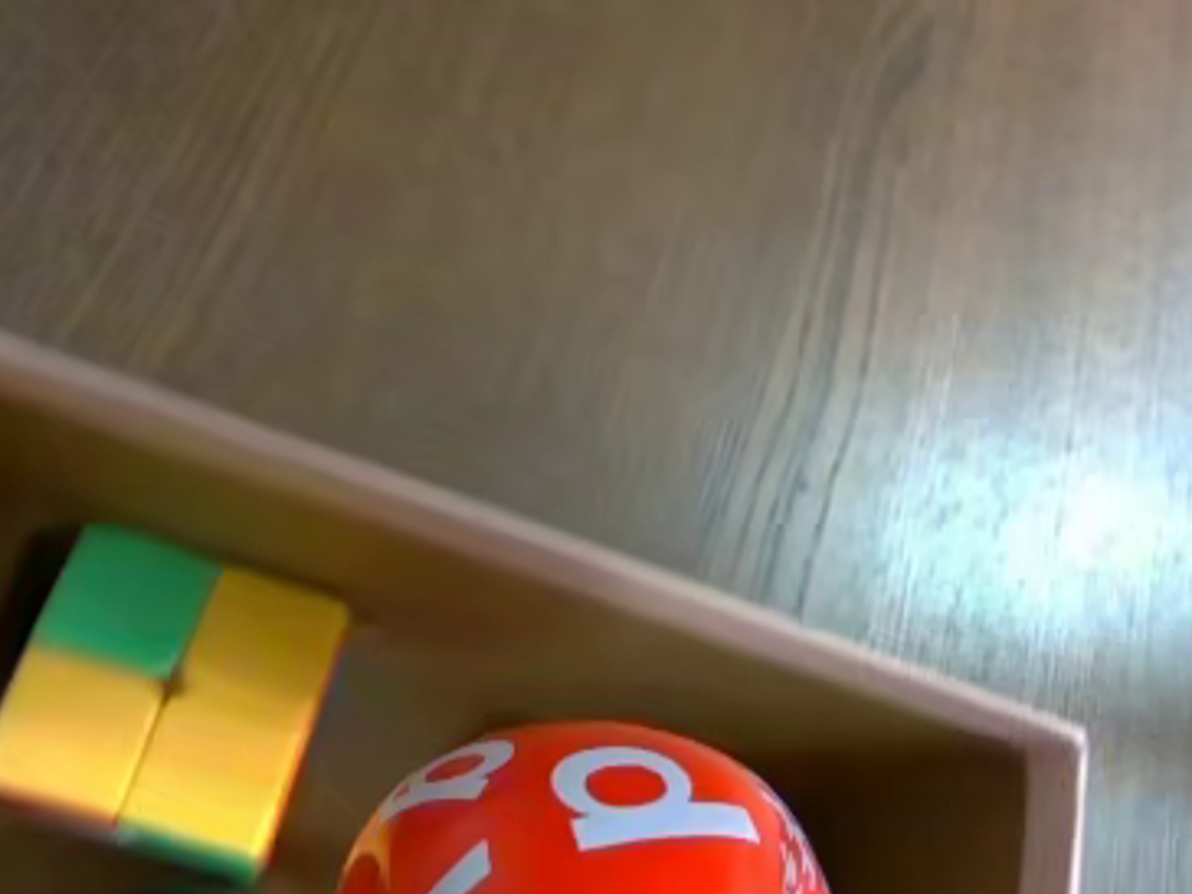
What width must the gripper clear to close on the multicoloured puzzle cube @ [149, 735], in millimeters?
50 mm
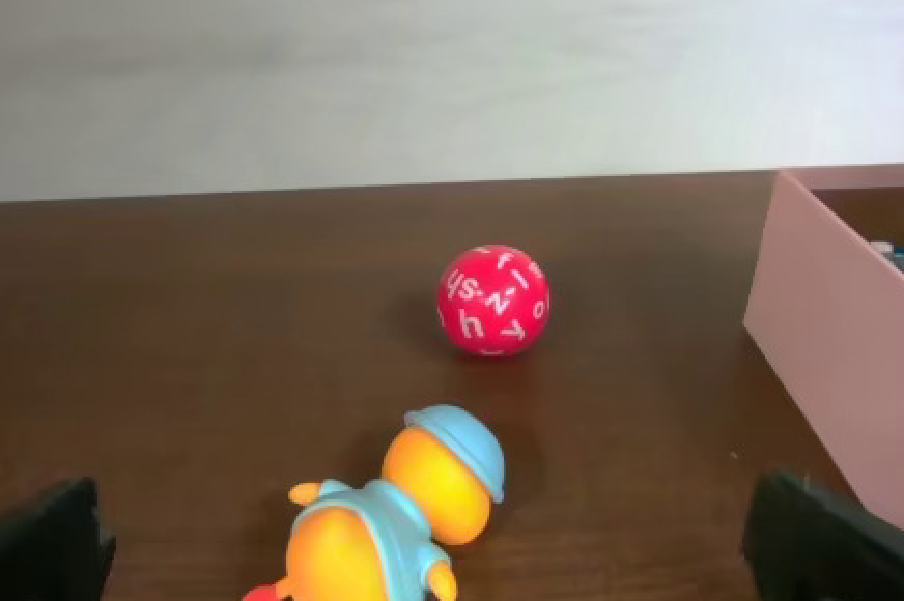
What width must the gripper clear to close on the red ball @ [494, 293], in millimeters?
62 mm
